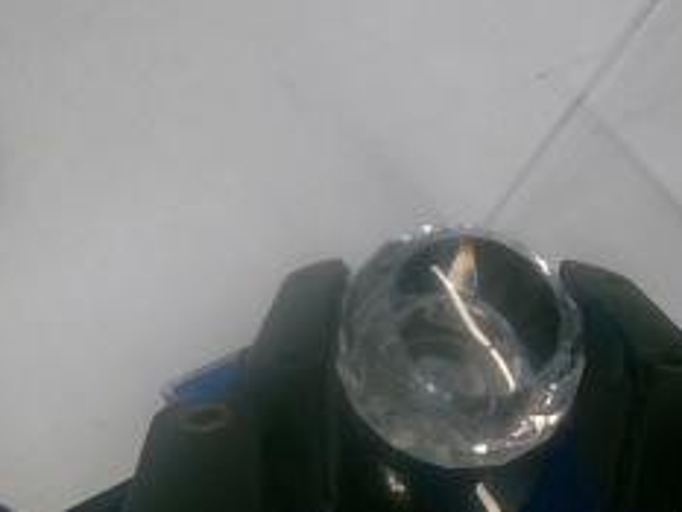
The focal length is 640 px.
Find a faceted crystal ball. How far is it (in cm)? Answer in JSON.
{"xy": [446, 334], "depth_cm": 9.4}
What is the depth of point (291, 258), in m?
0.179
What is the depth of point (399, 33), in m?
0.228
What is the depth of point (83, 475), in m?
0.145
